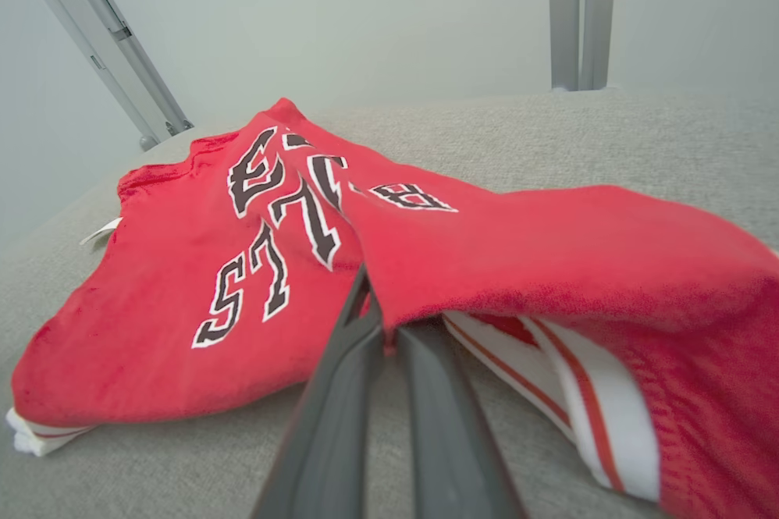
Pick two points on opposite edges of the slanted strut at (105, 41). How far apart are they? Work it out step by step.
Actual size ≈ 12.8 cm
Edge pixels: (85, 56), (128, 27)
Apparent size = √((128 − 85)² + (56 − 27)²) = 52 px
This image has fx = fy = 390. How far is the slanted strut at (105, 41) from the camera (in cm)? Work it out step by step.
Distance from the camera = focal length × actual size ÷ apparent size = 390 × 12.8 ÷ 52 = 96.0 cm
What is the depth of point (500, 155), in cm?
24.4
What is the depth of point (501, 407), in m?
0.130
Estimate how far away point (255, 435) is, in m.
0.152
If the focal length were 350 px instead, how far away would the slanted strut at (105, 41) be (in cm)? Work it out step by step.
Distance from the camera = focal length × actual size ÷ apparent size = 350 × 12.8 ÷ 52 = 86.2 cm
